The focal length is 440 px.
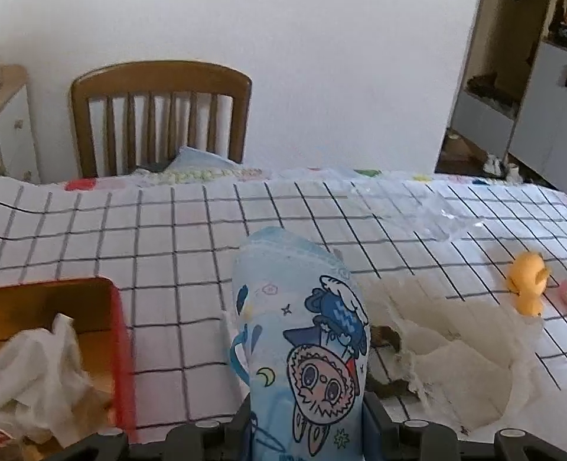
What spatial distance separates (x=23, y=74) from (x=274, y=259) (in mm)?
1102

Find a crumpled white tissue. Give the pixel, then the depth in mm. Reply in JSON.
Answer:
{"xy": [38, 377], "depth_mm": 232}

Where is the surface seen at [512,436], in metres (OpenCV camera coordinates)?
(0.052, 0.045, 0.082)

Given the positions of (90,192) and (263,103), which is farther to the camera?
(263,103)

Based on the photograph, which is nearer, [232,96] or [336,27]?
[232,96]

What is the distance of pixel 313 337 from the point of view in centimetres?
13.4

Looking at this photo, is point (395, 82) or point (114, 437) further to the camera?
point (395, 82)

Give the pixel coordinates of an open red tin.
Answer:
[125,341]

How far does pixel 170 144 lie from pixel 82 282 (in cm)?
88.2

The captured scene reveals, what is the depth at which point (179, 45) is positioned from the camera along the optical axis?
1.067 metres

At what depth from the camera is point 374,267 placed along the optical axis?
43.5cm

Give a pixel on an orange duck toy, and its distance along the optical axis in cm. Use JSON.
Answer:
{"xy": [528, 281], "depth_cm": 40.8}

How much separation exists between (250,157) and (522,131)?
199.2cm

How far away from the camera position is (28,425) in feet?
0.707

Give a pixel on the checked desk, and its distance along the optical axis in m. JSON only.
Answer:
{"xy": [174, 234], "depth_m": 0.449}

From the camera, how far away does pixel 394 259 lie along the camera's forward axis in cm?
45.2

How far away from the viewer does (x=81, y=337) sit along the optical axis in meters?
0.316

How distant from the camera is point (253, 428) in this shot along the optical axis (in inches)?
4.45

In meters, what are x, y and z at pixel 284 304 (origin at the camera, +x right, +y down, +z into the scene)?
(0.000, 0.023, 0.140)

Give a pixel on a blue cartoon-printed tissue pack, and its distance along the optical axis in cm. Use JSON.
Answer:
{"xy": [301, 371], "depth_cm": 12.6}

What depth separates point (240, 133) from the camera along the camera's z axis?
41.98 inches

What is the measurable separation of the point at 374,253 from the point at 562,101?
7.706ft
